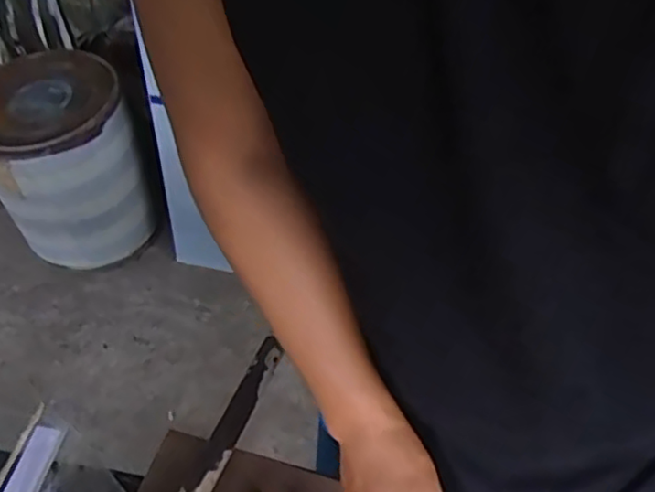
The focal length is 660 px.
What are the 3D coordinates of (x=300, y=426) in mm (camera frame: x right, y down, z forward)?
(-62, 411, 1483)

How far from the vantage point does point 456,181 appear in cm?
29.3

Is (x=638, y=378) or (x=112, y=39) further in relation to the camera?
(x=112, y=39)

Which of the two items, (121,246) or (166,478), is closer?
(166,478)

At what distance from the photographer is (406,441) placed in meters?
0.498

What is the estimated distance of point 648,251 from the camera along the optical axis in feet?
0.929

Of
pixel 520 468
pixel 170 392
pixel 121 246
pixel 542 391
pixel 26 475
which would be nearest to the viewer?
pixel 542 391

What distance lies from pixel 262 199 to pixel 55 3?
193.9cm

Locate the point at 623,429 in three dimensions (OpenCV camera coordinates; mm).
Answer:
(161, 100, 361)

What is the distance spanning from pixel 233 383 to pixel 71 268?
0.563 meters

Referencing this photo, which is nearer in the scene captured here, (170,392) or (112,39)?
(170,392)

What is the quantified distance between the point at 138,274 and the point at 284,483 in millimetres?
1231

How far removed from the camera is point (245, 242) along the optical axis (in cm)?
46.9

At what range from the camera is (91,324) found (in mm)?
1682

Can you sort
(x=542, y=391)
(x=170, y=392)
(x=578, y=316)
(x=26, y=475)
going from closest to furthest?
1. (x=578, y=316)
2. (x=542, y=391)
3. (x=26, y=475)
4. (x=170, y=392)

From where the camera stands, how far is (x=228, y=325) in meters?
1.674

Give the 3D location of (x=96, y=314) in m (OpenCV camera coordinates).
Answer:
(-0.605, 0.178, 1.696)

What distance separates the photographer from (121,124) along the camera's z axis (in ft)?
5.271

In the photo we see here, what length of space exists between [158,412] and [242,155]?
4.034ft

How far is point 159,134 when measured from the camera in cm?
157.1

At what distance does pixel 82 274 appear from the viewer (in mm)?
1754

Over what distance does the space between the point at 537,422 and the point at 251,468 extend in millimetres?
340

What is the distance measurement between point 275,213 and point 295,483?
307 mm
